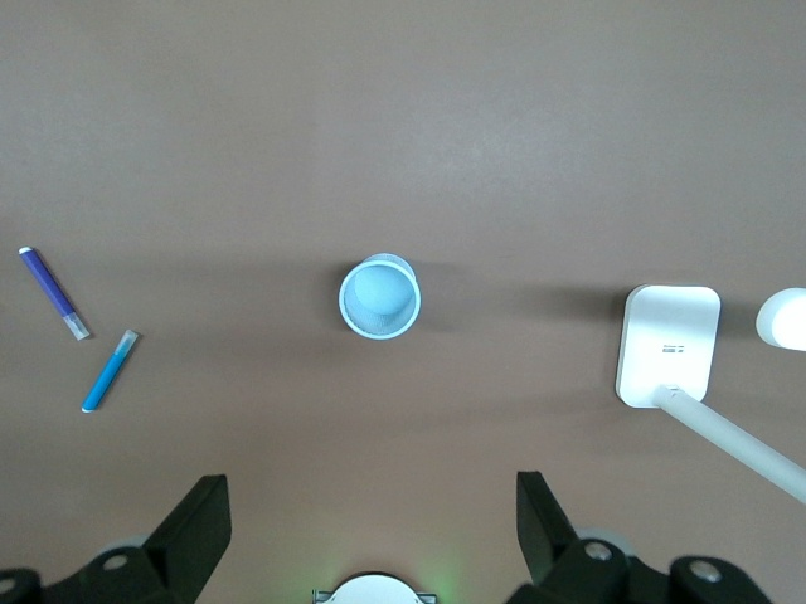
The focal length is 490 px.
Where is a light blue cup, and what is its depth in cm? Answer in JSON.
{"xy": [379, 295], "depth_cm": 62.6}
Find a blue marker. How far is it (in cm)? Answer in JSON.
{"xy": [29, 254], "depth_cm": 61.2}
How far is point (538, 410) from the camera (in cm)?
67.3
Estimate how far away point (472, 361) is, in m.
0.66
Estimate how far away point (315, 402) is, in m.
0.67
